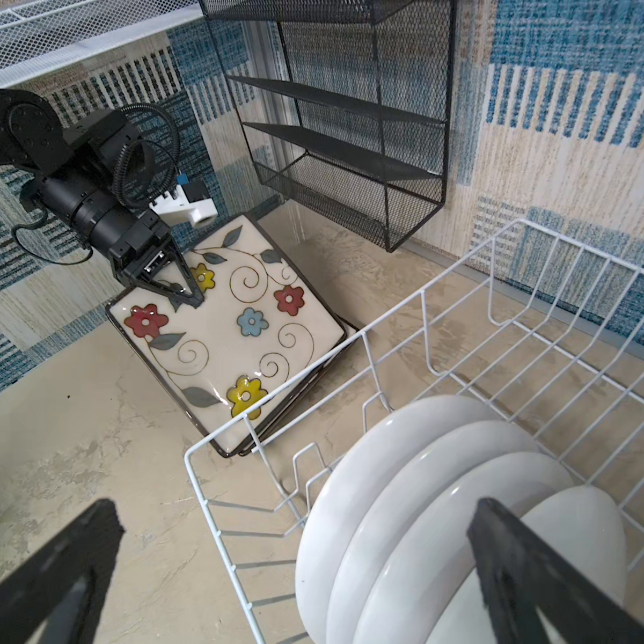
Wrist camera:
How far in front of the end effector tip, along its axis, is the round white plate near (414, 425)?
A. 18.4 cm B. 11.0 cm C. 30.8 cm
B
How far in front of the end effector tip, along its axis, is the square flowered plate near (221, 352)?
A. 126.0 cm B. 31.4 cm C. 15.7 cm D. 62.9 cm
B
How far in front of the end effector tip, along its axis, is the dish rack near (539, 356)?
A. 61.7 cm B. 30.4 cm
B
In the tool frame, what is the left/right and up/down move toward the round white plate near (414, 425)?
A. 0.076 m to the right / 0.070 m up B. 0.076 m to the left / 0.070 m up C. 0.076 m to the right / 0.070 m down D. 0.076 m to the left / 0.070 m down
C
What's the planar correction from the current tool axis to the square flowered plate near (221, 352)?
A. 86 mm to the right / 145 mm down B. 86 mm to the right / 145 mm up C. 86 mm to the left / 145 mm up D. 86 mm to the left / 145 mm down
D
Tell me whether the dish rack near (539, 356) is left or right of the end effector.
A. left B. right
B
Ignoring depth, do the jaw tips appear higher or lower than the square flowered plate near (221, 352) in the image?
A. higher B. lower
B
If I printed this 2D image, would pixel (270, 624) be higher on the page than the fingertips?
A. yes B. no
B
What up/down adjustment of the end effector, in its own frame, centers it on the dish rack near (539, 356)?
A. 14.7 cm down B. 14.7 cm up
A
